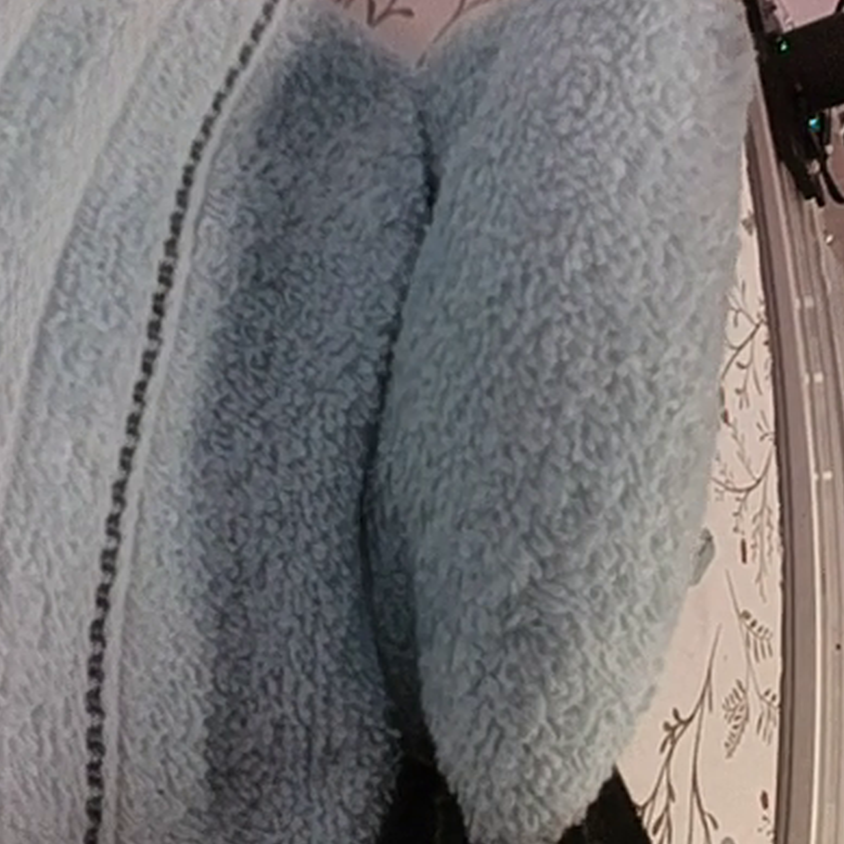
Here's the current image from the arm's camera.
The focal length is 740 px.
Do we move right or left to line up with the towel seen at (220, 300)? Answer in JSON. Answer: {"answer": "left"}
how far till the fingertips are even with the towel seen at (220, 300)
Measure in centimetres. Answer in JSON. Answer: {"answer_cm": 2.1}
